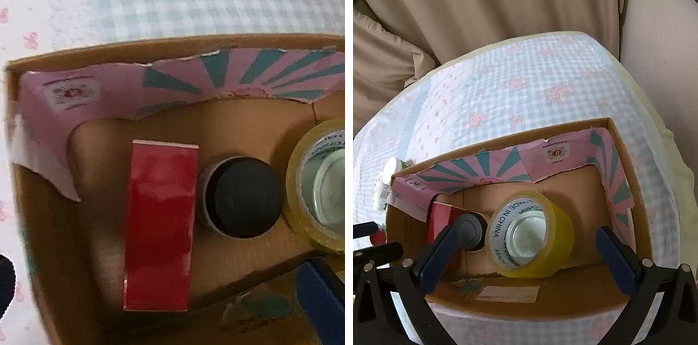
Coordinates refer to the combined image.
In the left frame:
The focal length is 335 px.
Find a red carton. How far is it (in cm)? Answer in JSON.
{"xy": [162, 228], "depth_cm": 18.4}
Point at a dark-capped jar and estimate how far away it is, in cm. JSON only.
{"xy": [247, 201], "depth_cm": 18.2}
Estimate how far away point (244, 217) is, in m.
0.181
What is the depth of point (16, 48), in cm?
22.8
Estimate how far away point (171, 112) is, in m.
0.232
